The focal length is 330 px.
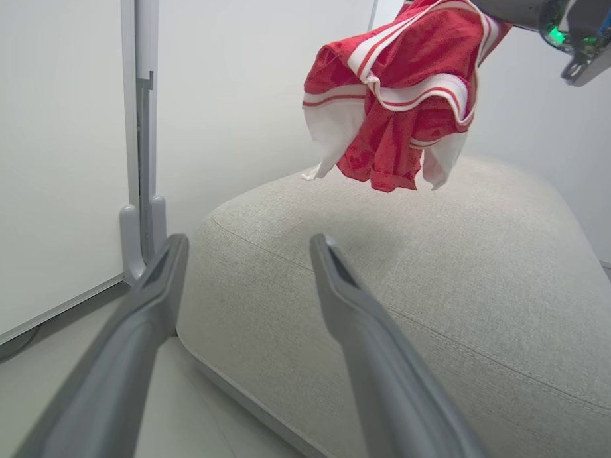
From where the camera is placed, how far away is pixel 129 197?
0.629m

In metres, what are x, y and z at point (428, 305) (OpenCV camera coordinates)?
(0.122, 0.076, 0.345)

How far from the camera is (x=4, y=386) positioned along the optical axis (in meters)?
0.480

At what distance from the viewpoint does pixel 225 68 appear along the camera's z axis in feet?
2.409

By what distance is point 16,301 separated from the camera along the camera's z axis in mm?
485

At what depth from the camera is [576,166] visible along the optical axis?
113.0 centimetres

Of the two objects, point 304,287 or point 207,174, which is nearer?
point 304,287

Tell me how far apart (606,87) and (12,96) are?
4.778 feet

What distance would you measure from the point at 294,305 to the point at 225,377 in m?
0.194

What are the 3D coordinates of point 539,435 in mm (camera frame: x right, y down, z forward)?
(193, 171, 290)

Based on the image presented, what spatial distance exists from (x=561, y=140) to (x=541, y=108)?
0.123 meters

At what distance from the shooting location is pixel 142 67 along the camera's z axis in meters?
0.550

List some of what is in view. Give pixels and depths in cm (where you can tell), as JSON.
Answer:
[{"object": "seat", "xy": [432, 291], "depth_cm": 35.6}, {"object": "jersey", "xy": [399, 93]}]

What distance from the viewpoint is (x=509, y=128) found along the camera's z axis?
1210 millimetres

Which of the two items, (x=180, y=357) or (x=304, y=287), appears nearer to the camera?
(x=304, y=287)

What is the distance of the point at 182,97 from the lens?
654 mm

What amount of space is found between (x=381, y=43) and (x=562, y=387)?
0.316 metres

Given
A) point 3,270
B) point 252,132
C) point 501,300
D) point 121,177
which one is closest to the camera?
point 501,300
